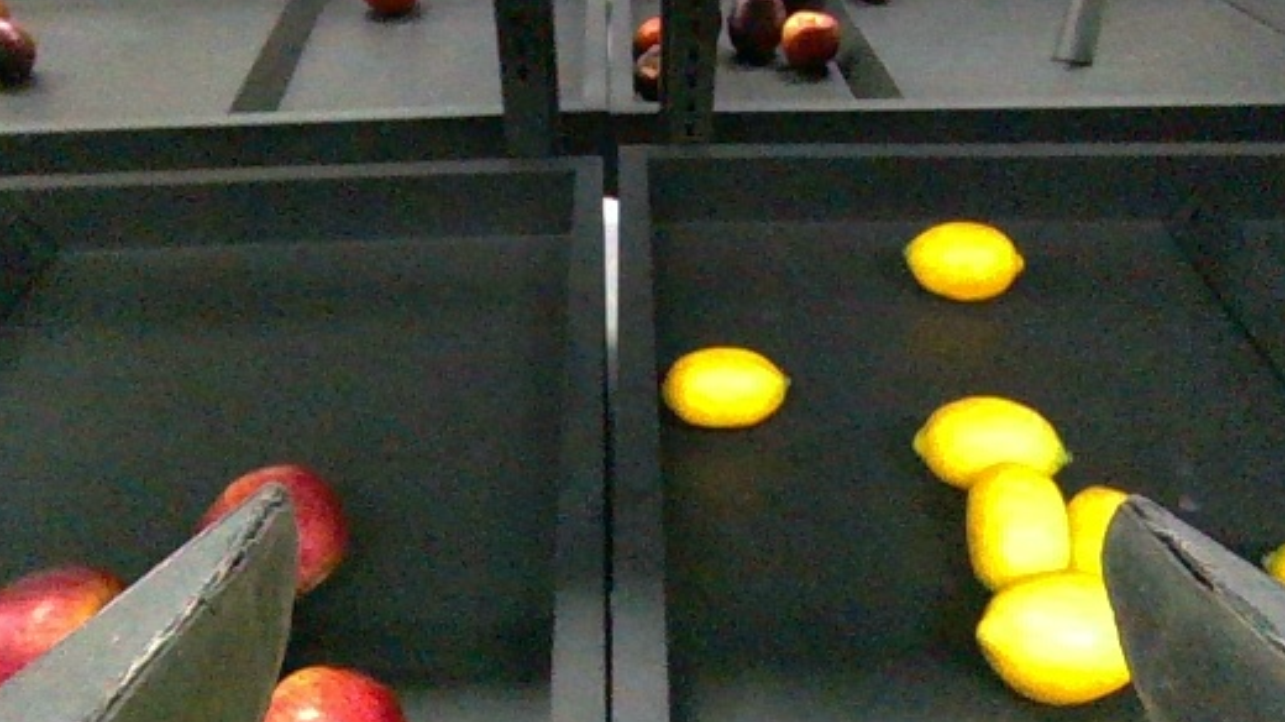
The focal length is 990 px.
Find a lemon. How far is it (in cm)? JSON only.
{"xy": [720, 386], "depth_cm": 67.8}
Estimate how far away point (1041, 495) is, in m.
0.574
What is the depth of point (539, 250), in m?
0.907
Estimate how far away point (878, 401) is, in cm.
72.2
